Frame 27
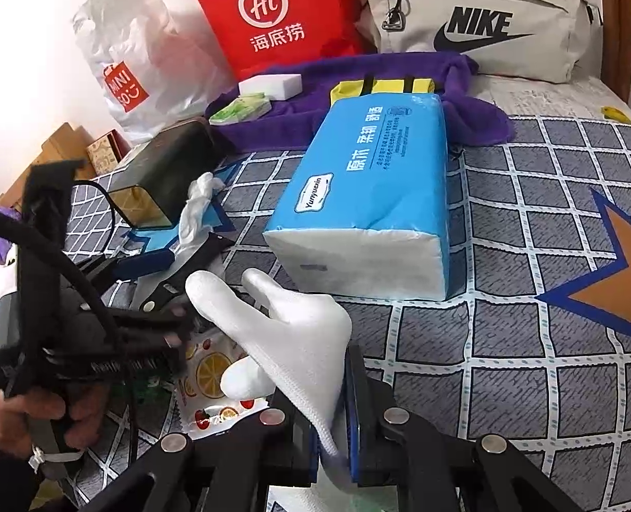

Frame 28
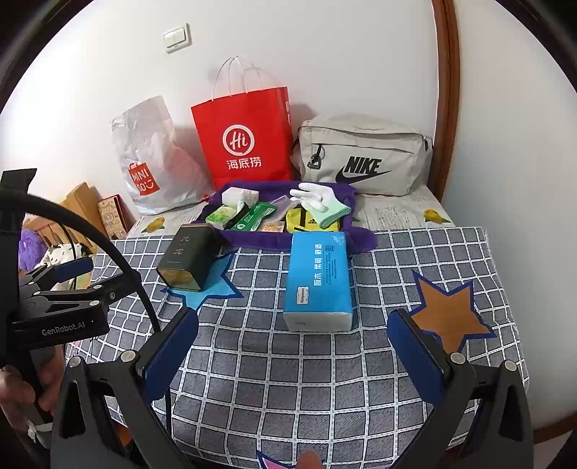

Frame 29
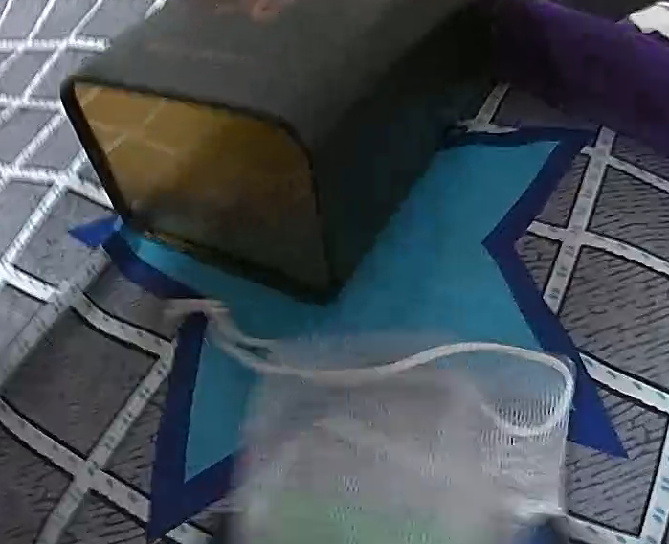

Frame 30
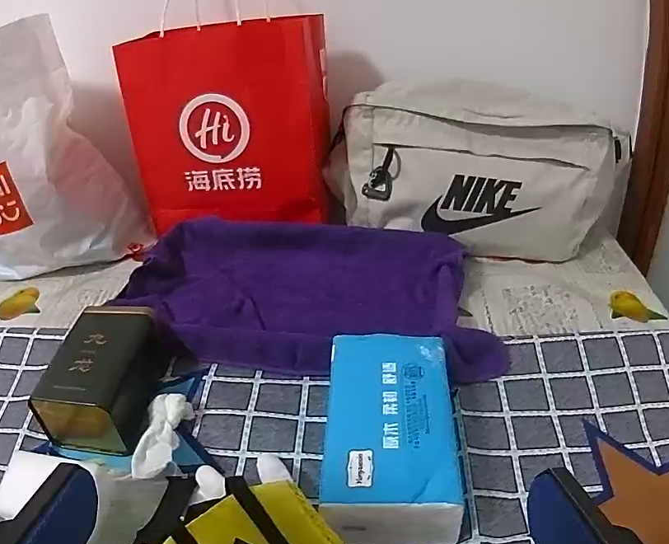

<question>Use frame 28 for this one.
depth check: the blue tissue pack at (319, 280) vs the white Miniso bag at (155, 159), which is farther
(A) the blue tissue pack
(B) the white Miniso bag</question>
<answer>B</answer>
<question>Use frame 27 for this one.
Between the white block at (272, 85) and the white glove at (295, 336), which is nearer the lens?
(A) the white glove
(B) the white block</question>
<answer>A</answer>
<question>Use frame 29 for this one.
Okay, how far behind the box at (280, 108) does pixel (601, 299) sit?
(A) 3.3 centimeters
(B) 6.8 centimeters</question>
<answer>A</answer>
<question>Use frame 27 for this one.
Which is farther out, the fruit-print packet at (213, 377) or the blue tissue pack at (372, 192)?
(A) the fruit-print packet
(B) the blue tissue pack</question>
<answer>A</answer>
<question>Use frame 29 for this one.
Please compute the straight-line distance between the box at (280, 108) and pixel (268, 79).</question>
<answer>1.1 centimeters</answer>
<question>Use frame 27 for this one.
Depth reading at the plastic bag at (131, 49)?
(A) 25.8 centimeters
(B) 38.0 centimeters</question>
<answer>B</answer>
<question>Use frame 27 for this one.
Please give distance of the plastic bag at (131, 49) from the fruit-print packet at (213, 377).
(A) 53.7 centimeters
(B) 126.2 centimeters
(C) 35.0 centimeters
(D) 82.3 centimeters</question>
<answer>A</answer>
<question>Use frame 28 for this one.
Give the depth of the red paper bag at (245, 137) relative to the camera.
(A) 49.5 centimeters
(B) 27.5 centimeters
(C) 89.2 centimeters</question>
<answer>A</answer>
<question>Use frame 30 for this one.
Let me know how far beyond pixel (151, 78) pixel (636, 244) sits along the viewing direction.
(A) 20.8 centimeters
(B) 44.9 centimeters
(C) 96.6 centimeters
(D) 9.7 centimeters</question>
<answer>A</answer>
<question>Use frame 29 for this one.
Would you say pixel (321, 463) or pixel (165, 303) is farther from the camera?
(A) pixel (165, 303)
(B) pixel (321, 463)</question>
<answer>A</answer>
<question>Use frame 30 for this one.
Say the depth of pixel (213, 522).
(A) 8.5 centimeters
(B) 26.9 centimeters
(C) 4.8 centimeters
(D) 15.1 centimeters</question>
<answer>B</answer>
